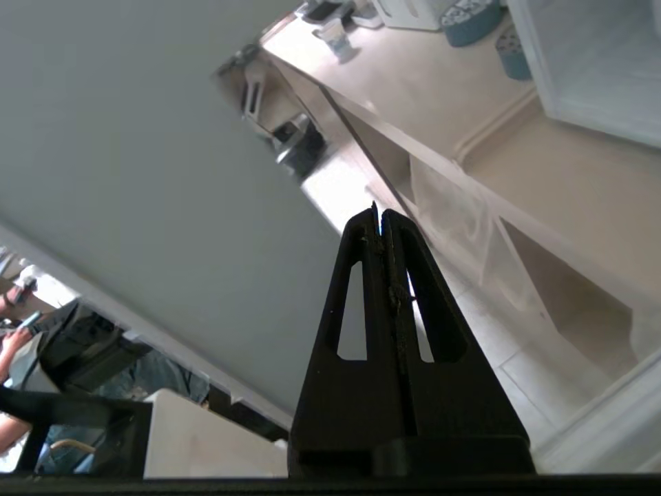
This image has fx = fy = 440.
How long would a straight line from the spot at pixel (x=619, y=71) to the spot at pixel (x=563, y=54) be (inches)? Format: JSON Answer: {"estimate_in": 3.4}
How long would a straight line from the spot at pixel (x=555, y=308) to the spot at pixel (x=611, y=183) be (inches)? Format: JSON Answer: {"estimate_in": 15.7}
How long would a straight line from the spot at pixel (x=606, y=220) to the spot at pixel (x=491, y=270) be (inches)? Format: JSON Answer: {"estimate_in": 24.4}
How far from the camera would you say the spot at pixel (x=555, y=308) is (inches)? Format: JSON Answer: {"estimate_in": 33.7}
What's the distance from my viewpoint to the spot at pixel (x=563, y=54) (inches)? Format: JSON Answer: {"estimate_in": 21.4}
Say the depth of the spot at pixel (x=619, y=71). (Unit: inches) Format: JSON Answer: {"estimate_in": 22.2}
Distance from camera: which is greater, the spot at pixel (x=606, y=220) or the spot at pixel (x=491, y=270)? Format: JSON Answer: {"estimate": "spot at pixel (x=491, y=270)"}
Tell me the distance from the camera to the spot at pixel (x=631, y=293). (Unit: inches) Format: JSON Answer: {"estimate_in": 17.2}
